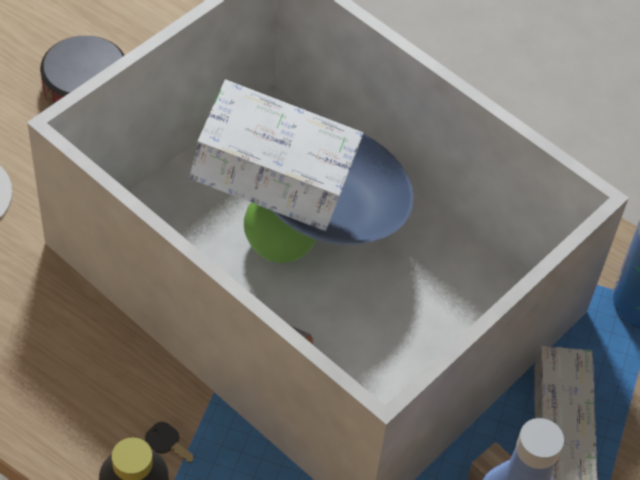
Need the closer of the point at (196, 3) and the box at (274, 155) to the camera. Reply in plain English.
Out of the point at (196, 3) and the box at (274, 155), closest to the camera is the box at (274, 155).
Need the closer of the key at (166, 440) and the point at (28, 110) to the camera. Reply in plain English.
Out of the key at (166, 440) and the point at (28, 110), closest to the camera is the key at (166, 440).
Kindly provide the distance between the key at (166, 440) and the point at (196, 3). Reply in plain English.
In the real scene, the key at (166, 440) and the point at (196, 3) are separated by 0.52 m, point to point.
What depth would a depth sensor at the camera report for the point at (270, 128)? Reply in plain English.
By my estimate, the point at (270, 128) is 1.26 m from the camera.
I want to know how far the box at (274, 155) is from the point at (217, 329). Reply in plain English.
A string stretched from the box at (274, 155) to the point at (217, 329) would measure 0.15 m.
